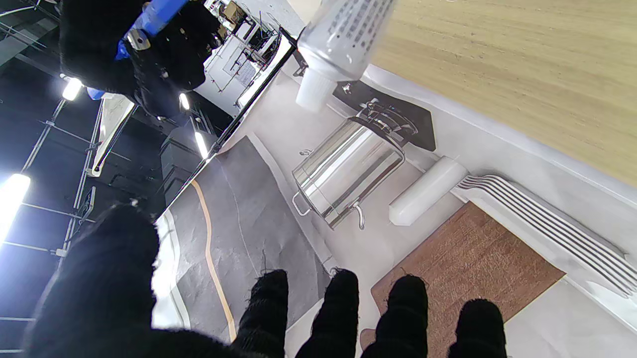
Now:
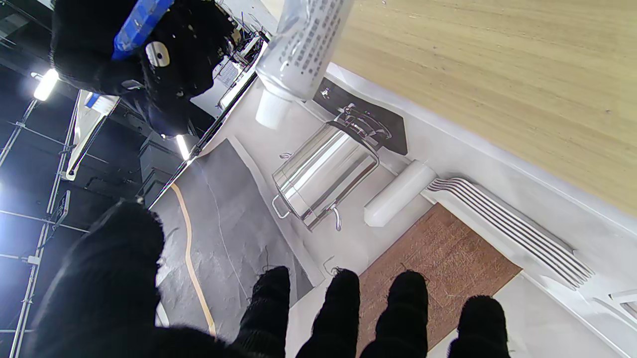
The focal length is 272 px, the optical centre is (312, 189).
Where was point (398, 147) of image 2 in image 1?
[425, 143]
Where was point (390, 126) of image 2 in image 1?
[416, 121]
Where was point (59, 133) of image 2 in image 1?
[86, 131]
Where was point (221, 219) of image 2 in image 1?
[240, 216]
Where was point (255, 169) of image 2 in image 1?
[275, 166]
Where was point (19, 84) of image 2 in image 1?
[48, 84]
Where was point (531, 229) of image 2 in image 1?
[576, 231]
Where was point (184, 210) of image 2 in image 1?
[204, 206]
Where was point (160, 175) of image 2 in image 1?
[180, 172]
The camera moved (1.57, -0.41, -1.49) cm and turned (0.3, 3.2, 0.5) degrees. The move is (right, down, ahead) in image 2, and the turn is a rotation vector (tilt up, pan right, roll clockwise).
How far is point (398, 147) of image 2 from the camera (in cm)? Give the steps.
In image 1: (425, 143)
Lens distortion: small
Without the rotation = (425, 143) rotated by (-0.3, -3.2, -0.5) degrees = (407, 145)
Disparity in x = 407 - 398 = 9 px, too small to triangulate
Estimated depth ≈ 61.3 cm
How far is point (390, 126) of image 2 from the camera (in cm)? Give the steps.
In image 1: (416, 121)
Lens distortion: small
Without the rotation = (416, 121) rotated by (-0.3, -3.2, -0.5) degrees = (398, 123)
Disparity in x = 398 - 390 = 8 px, too small to triangulate
Estimated depth ≈ 64.7 cm
